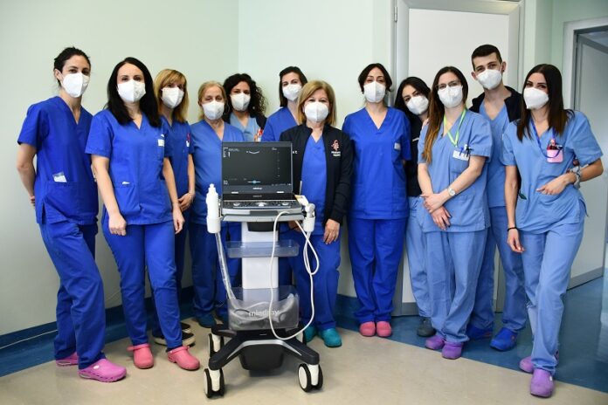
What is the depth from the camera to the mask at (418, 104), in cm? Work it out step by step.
Edge pixels: (405, 103), (428, 103)
Real size parallel to the image plane ~ 14.8 cm
Size in pixels = 428 - 405 = 23 px
Focal length ~ 460 px
Distance = focal length * real size / size in pixels = 460 * 14.8 / 23 = 296.0 cm
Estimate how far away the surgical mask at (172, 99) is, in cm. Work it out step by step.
Edge pixels: (161, 96), (183, 96)
Real size parallel to the image plane ~ 13.5 cm
Size in pixels = 183 - 161 = 22 px
Distance = focal length * real size / size in pixels = 460 * 13.5 / 22 = 282.3 cm
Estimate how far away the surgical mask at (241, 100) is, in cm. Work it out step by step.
Edge pixels: (231, 102), (250, 102)
Real size parallel to the image plane ~ 13.4 cm
Size in pixels = 250 - 231 = 19 px
Distance = focal length * real size / size in pixels = 460 * 13.4 / 19 = 324.4 cm
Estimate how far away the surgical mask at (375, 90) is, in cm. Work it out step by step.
Edge pixels: (363, 92), (385, 92)
Real size parallel to the image plane ~ 13.6 cm
Size in pixels = 385 - 363 = 22 px
Distance = focal length * real size / size in pixels = 460 * 13.6 / 22 = 284.4 cm
